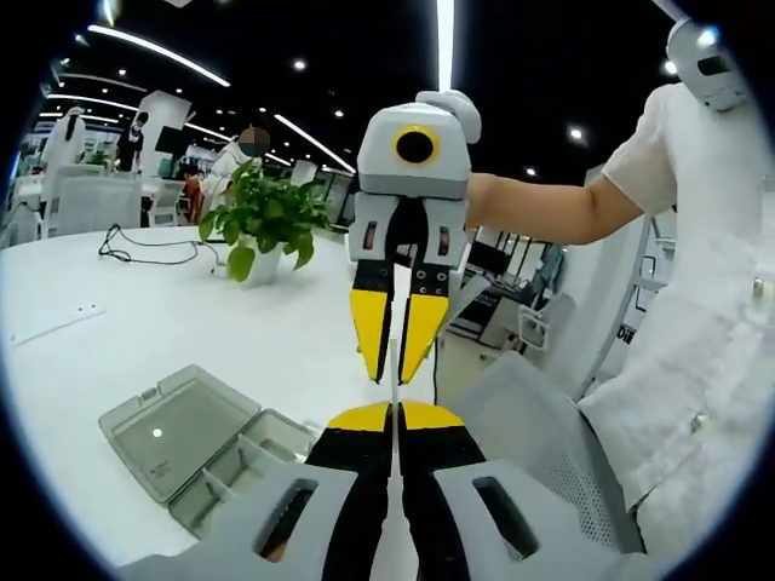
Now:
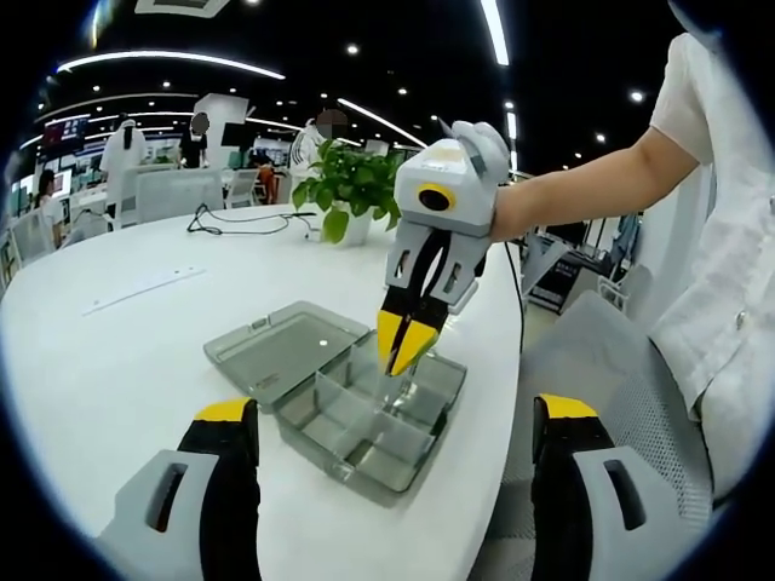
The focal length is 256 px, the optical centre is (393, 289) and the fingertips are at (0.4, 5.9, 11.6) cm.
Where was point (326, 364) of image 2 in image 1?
[212, 458]
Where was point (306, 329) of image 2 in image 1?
[199, 400]
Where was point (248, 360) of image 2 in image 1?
[141, 439]
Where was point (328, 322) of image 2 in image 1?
[220, 394]
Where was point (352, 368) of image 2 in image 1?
[244, 454]
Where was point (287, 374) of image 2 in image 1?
[178, 464]
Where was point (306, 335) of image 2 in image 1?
[199, 409]
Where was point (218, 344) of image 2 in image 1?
[112, 417]
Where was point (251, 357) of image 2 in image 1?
[144, 436]
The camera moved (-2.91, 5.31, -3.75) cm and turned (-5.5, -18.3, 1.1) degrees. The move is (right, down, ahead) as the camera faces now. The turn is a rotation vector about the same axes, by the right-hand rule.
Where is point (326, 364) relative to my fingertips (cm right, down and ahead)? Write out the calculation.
Same point in image 1: (212, 458)
Lens distortion: too large to triangulate
Estimated depth ≈ 22.5 cm
Right of the camera ≈ -6.2 cm
Down from the camera ≈ 7.0 cm
From the fingertips = (right, down, depth) - fingertips = (-6.2, 7.0, 22.5) - (0.4, 5.9, 11.6) = (-6.6, 1.1, 10.9) cm
Between the fingers? no
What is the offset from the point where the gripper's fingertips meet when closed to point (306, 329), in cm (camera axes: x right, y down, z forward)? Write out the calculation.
Same point in image 1: (199, 400)
Lens distortion: too large to triangulate
Estimated depth ≈ 29.9 cm
Right of the camera ≈ -10.6 cm
Down from the camera ≈ 5.0 cm
From the fingertips = (right, down, depth) - fingertips = (-10.6, 5.0, 29.9) - (0.4, 5.9, 11.6) = (-11.0, -0.9, 18.3) cm
Between the fingers? no
